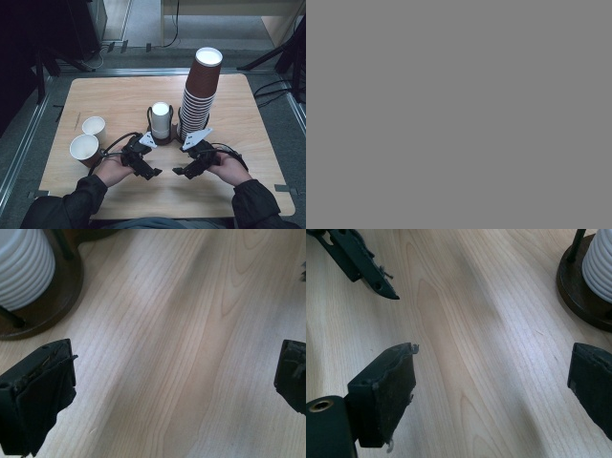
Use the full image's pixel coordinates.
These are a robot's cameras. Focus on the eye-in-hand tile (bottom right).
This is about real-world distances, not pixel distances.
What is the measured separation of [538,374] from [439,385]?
79mm

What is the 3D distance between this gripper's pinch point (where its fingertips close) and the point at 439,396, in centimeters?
7.0

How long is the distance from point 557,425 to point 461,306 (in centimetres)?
12.7

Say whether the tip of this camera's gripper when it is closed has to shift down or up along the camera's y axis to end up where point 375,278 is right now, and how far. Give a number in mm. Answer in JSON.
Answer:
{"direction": "up", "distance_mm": 42}

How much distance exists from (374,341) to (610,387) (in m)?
0.182

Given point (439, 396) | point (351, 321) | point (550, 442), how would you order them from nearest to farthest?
point (550, 442), point (439, 396), point (351, 321)

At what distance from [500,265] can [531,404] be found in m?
0.138

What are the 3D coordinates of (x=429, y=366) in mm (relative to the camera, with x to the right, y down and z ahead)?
(-24, 20, 176)

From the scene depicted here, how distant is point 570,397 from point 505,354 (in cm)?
5.8

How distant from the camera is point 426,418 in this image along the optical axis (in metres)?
0.159

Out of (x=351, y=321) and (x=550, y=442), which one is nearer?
(x=550, y=442)

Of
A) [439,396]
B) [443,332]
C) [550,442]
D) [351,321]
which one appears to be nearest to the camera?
[550,442]

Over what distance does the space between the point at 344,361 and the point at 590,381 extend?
191 mm

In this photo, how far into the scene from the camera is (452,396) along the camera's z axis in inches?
6.41

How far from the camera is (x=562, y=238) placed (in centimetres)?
20.9

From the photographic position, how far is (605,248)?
13.8 centimetres

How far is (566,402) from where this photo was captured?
14.6 cm

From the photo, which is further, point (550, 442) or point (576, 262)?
point (576, 262)

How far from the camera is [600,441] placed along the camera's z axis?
0.133 metres

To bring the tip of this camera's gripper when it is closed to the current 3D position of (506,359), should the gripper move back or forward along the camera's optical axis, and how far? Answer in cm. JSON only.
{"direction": "forward", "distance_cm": 5.6}

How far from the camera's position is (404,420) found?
0.162 m

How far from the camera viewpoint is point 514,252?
0.694 ft

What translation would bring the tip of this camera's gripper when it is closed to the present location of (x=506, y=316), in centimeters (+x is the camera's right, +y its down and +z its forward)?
(2.5, -3.3, 7.2)

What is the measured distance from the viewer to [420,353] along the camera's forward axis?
183 mm

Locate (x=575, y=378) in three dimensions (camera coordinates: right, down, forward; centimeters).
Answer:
(5.1, 1.5, 8.7)

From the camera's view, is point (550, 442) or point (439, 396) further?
point (439, 396)

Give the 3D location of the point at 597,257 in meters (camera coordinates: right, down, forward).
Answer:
(0.105, -0.065, 0.148)
